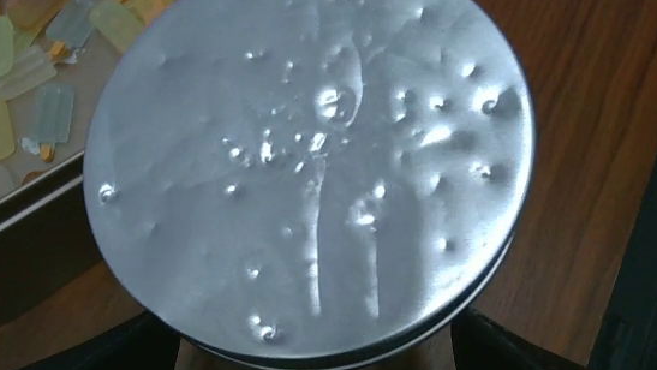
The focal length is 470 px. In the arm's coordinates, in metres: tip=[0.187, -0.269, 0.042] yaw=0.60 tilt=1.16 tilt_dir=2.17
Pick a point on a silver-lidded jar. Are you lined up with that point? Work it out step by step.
Silver-lidded jar: at (310, 155)
Going straight down, the gripper lands at: (315, 320)
Gap right in the image ≈ 0.002 m
Gap up in the image ≈ 0.017 m
Image right, in the arm's axes = (cos(yaw), sin(yaw)) = (cos(0.60), sin(0.60)) = (0.825, 0.565)
Image up, in the arm's axes = (-sin(yaw), cos(yaw)) = (-0.565, 0.825)
Move = gap right · image right + gap up · image up = 0.002 · (0.825, 0.565) + 0.017 · (-0.565, 0.825) = (-0.008, 0.015) m
Target = tip + move = (0.187, -0.269) + (-0.008, 0.015) = (0.179, -0.254) m
Length of the move = √((-0.008)² + 0.015²) = 0.017 m
Lined up (within 0.02 m)? 0.017 < 0.02, so yes
